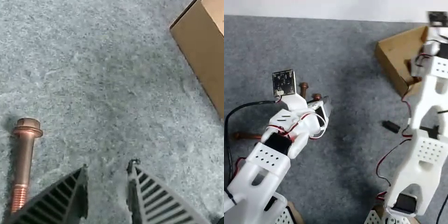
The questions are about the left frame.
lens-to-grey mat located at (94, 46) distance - 11 inches
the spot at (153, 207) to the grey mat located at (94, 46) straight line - 8 inches
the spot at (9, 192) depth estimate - 8 inches
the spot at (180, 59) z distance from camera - 13 inches
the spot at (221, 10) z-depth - 14 inches
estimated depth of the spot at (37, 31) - 11 inches
